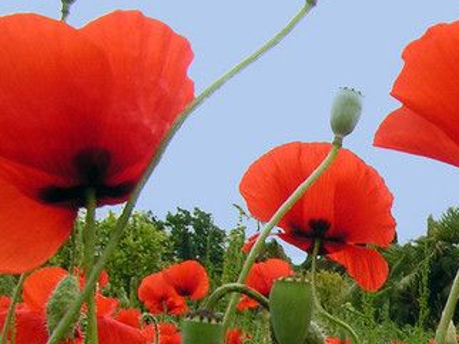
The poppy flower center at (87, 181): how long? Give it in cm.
around 2 cm
